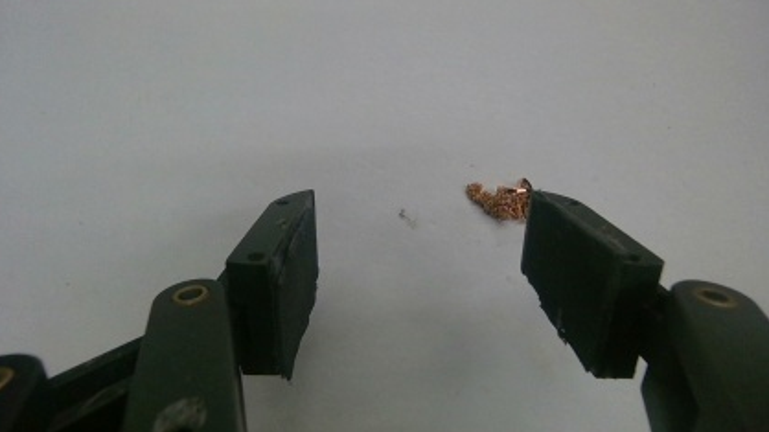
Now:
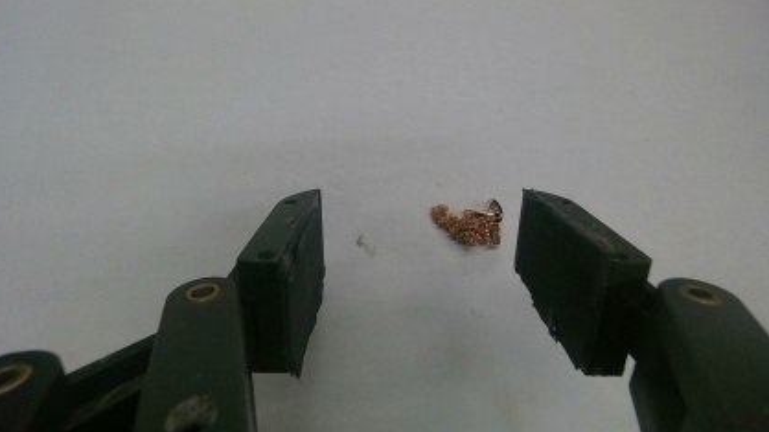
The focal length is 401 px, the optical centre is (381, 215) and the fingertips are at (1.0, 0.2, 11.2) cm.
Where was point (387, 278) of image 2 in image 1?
[427, 247]
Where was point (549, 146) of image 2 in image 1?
[574, 133]
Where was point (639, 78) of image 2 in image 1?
[657, 71]
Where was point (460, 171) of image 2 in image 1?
[492, 154]
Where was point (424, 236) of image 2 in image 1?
[460, 210]
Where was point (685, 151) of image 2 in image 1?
[706, 139]
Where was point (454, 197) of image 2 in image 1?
[487, 176]
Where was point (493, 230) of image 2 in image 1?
[525, 206]
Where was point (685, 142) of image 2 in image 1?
[705, 130]
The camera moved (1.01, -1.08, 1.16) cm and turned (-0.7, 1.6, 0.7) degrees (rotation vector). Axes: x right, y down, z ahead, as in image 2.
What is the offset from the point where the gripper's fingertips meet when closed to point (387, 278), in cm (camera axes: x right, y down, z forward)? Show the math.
Same point in image 1: (427, 247)
Lens distortion: small
Corrected for the turn = (427, 247) rotated by (0.7, -1.6, -0.7) degrees = (416, 241)
Shift in y = 241 − 278 = -37 px
Pixels from centre = 241 − 215 = 26 px
Depth = (focal length × move down − pixels from centre × move ahead) / shift = (401 × (-1.08) − 26 × 1.16) / (-37) = (-433.08 − 30.16) / (-37) = -463.24 / (-37) = 12.5 cm
Right of the camera = (x − centre x) × depth / focal length = (387 − 381) × 12.5 / 401 = 0.2 cm
Down from the camera = (y − centre y) × depth / focal length = (278 − 215) × 12.5 / 401 = 2.0 cm
Offset = (right, down, depth) − fingertips = (0.2, 2.0, 12.5) − (1.0, 0.2, 11.2) = (-0.8, 1.8, 1.3) cm
Would the fingertips close on that exact spot? no
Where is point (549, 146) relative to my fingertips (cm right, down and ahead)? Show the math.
Same point in image 1: (574, 133)
Lens distortion: small
Corrected for the turn = (574, 133) rotated by (0.7, -1.6, -0.7) degrees = (560, 127)
Shift in y = 127 − 146 = -19 px
Pixels from centre = 127 − 215 = -88 px
Depth = (focal length × move down − pixels from centre × move ahead) / shift = (401 × (-1.08) − (-88) × 1.16) / (-19) = (-433.08 − (-102.08)) / (-19) = -331 / (-19) = 17.4 cm
Right of the camera = (x − centre x) × depth / focal length = (549 − 381) × 17.4 / 401 = 7.3 cm
Down from the camera = (y − centre y) × depth / focal length = (146 − 215) × 17.4 / 401 = -3.0 cm
Offset = (right, down, depth) − fingertips = (7.3, -3.0, 17.4) − (1.0, 0.2, 11.2) = (6.3, -3.2, 6.2) cm
Would the fingertips close on that exact spot? no
